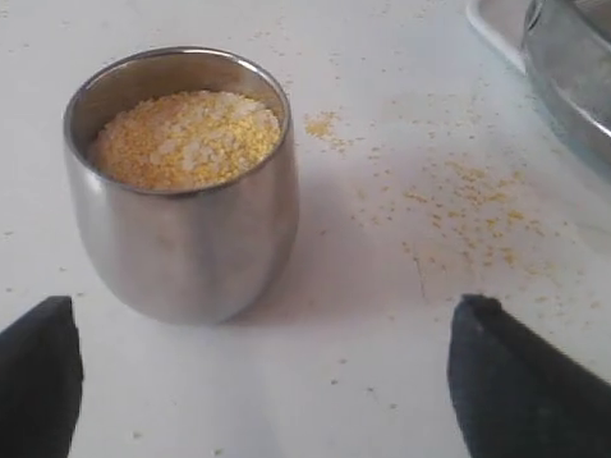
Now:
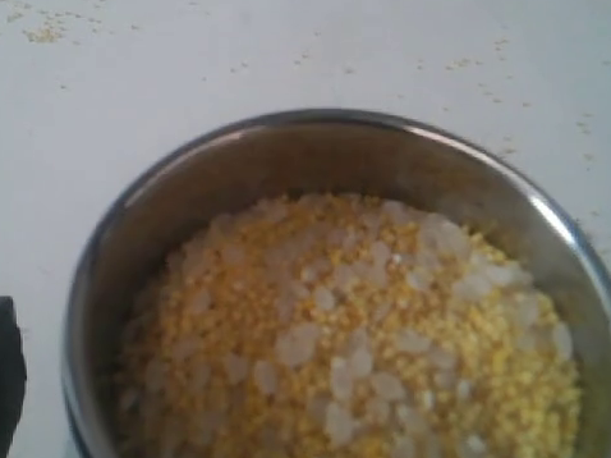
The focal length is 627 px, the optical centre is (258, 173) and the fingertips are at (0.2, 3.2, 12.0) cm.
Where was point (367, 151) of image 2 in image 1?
[185, 67]
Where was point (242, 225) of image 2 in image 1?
[132, 114]
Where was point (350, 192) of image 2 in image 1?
[183, 91]
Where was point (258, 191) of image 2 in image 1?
[137, 99]
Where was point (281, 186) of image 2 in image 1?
[148, 94]
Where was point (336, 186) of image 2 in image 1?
[175, 90]
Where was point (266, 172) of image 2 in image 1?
[138, 88]
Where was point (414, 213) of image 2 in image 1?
[214, 93]
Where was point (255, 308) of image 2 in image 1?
[146, 139]
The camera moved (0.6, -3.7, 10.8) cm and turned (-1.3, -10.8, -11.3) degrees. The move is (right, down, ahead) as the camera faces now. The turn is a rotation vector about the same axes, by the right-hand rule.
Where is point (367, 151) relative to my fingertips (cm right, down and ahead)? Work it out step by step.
Match in image 1: (185, 67)
Lens distortion: small
Corrected for the turn = (185, 67) rotated by (1.3, 10.8, 11.3) degrees = (326, 52)
Disparity in y = 52 - 151 = -99 px
Pixels from centre = 52 - 173 = -121 px
Depth = (focal length * move down - pixels from centre * move ahead) / disparity = (627 * (-3.7) - (-121) * 10.8) / (-99) = (-2319.9 - (-1306.8)) / (-99) = -1013.1 / (-99) = 10.2 cm
Right of the camera = (x - centre x) * depth / focal length = (367 - 258) * 10.2 / 627 = 1.8 cm
Down from the camera = (y - centre y) * depth / focal length = (151 - 173) * 10.2 / 627 = -0.4 cm
From the fingertips = (right, down, depth) - fingertips = (1.8, -0.4, 10.2) - (0.2, 3.2, 12.0) = (1.6, -3.6, -1.8) cm
Would closing now pinch that exact spot? no
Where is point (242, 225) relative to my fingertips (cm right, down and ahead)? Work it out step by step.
Match in image 1: (132, 114)
Lens distortion: small
Corrected for the turn = (132, 114) rotated by (1.3, 10.8, 11.3) degrees = (266, 89)
Disparity in y = 89 - 225 = -136 px
Pixels from centre = 89 - 173 = -84 px
Depth = (focal length * move down - pixels from centre * move ahead) / disparity = (627 * (-3.7) - (-84) * 10.8) / (-136) = (-2319.9 - (-907.2)) / (-136) = -1412.7 / (-136) = 10.4 cm
Right of the camera = (x - centre x) * depth / focal length = (242 - 258) * 10.4 / 627 = -0.3 cm
Down from the camera = (y - centre y) * depth / focal length = (225 - 173) * 10.4 / 627 = 0.9 cm
From the fingertips = (right, down, depth) - fingertips = (-0.3, 0.9, 10.4) - (0.2, 3.2, 12.0) = (-0.5, -2.3, -1.6) cm
Would closing now pinch that exact spot? no
